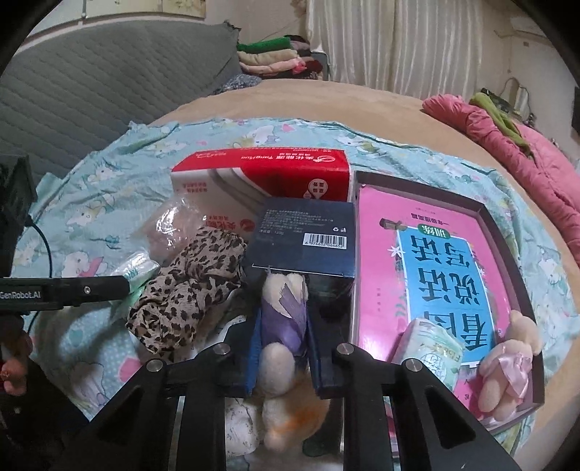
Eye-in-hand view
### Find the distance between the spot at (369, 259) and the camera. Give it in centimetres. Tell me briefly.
Depth: 21.2cm.

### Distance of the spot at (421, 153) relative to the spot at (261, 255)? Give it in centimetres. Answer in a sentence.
I'd say 48.9cm.

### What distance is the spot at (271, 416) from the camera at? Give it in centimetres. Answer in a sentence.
That's 8.8cm.

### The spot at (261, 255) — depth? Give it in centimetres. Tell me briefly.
14.6cm.

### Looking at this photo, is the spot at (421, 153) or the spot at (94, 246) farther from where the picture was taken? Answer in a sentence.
The spot at (421, 153) is deeper.

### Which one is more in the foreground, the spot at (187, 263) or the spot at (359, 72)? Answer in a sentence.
Pretty sure it's the spot at (187, 263).

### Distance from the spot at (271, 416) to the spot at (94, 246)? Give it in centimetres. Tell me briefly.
Just about 30.7cm.

